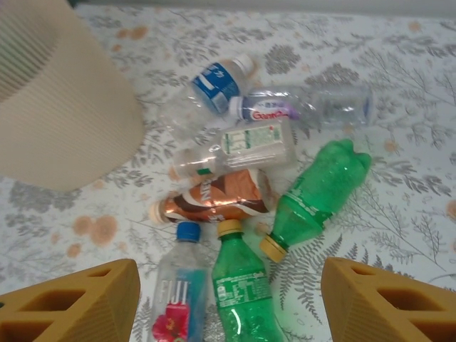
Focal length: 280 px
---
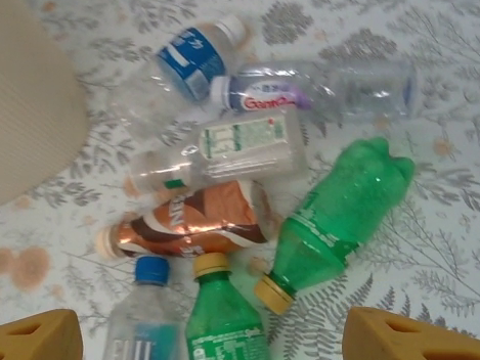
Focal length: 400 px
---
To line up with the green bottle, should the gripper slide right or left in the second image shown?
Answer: Right.
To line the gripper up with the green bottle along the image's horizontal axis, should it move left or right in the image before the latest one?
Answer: Right.
